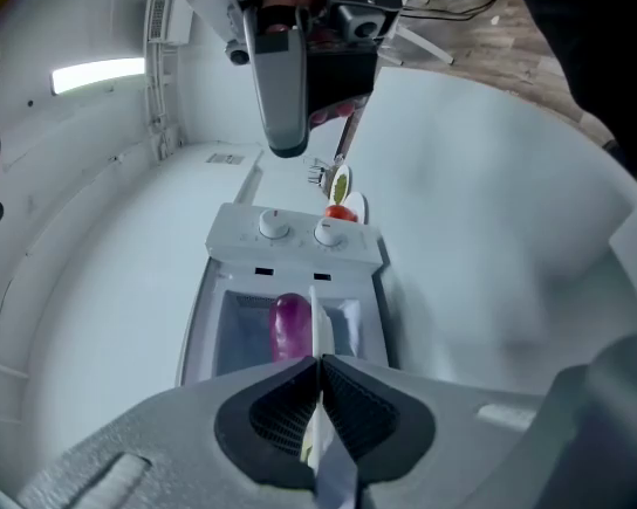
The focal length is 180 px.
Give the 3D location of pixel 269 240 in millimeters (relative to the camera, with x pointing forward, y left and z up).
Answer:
(226, 63, 19)

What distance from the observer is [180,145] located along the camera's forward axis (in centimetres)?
264.6

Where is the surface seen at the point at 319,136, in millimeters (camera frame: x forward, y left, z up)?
(2972, -5, 2187)

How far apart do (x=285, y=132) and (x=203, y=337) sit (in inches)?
8.27

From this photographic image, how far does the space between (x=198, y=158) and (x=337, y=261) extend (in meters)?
3.311

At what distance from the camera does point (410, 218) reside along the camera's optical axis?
22.7 cm

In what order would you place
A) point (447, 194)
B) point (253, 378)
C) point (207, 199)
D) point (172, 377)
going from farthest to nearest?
point (207, 199), point (172, 377), point (447, 194), point (253, 378)

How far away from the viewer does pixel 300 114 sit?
0.320 ft

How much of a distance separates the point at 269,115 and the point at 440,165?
0.194m

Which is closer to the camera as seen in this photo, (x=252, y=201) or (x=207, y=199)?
(x=207, y=199)

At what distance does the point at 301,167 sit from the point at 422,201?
315.4 centimetres

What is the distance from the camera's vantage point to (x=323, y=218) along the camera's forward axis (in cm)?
28.0

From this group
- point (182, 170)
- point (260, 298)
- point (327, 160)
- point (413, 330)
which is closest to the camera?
point (413, 330)

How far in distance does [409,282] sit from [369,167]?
0.889 feet

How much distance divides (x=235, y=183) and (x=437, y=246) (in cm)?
245.2

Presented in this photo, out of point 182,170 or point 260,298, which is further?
point 182,170

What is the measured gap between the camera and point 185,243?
134.8 centimetres

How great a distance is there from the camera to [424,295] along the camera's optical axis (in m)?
0.185

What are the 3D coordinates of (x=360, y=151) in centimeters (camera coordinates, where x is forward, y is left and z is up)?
(42.1, -10.6, 26.8)

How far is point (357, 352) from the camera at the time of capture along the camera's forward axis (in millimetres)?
212

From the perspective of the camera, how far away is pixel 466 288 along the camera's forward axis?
0.135 m

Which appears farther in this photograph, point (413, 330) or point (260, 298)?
point (260, 298)

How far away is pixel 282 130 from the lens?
0.334 feet
